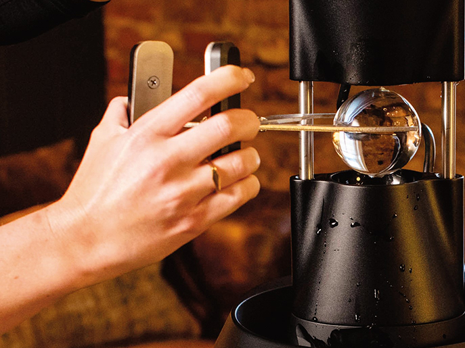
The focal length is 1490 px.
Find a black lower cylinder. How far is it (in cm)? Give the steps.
Pixel: (377, 263)
Edge pixels: (294, 266), (461, 259)
Size in the image = sqrt((461 - 294)^2 + (266 - 259)^2) = 167 px
True size: about 10.2 cm
Distance = focal length * true size / size in the image = 1490 * 10.2 / 167 = 91.0 cm
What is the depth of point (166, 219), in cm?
83.6
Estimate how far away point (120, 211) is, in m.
0.829
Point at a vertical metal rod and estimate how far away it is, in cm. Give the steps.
Pixel: (305, 134)
Edge pixels: (305, 81), (305, 179)
Size in the image = 179 - 81 = 98 px
True size: about 6.1 cm
Distance = focal length * true size / size in the image = 1490 * 6.1 / 98 = 92.7 cm
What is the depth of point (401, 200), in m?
0.898
